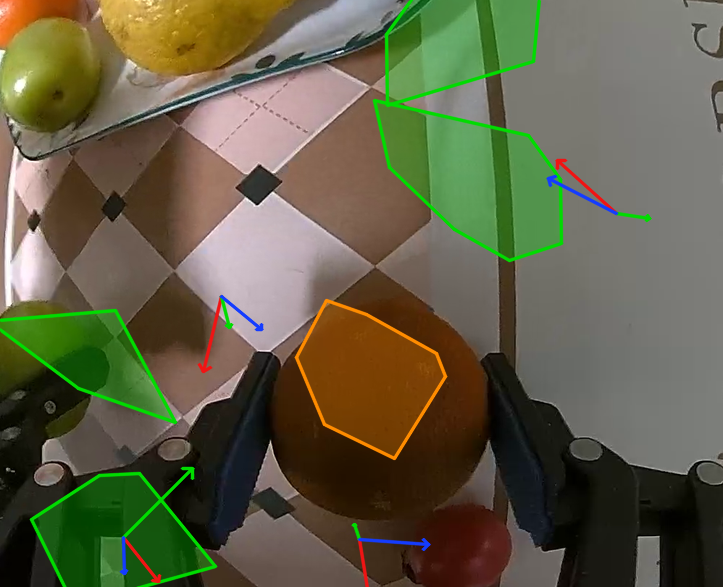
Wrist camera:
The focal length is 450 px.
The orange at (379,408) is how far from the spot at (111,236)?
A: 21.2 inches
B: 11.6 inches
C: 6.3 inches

C

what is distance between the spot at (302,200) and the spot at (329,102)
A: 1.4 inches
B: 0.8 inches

A

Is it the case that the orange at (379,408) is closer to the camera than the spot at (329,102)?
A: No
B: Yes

B

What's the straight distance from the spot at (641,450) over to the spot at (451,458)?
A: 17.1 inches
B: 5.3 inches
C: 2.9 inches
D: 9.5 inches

C

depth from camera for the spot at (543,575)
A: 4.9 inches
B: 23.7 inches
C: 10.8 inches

A

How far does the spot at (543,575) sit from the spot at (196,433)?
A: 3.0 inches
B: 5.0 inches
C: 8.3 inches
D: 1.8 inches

B

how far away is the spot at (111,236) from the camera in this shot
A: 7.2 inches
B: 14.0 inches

A

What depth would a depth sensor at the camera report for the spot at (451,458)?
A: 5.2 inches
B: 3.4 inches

B

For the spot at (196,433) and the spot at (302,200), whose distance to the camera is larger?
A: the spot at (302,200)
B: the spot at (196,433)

A

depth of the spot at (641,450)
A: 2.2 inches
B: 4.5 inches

B

